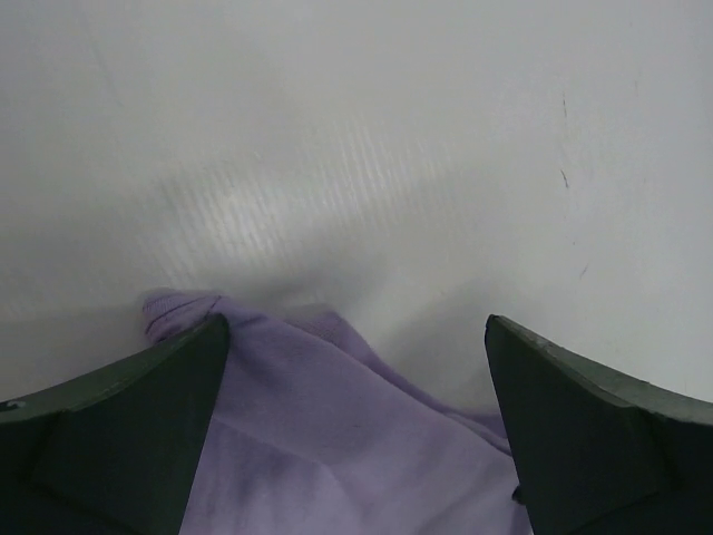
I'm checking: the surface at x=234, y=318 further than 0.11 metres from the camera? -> yep
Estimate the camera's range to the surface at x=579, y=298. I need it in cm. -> Roughly 28.5 centimetres.
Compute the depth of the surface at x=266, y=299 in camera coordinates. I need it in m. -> About 0.165 metres.
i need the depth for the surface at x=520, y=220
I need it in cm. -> It's about 24.1 centimetres away.
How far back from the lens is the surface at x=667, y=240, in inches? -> The depth is 13.7 inches.
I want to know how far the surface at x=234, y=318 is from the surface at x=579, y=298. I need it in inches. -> About 9.2 inches.
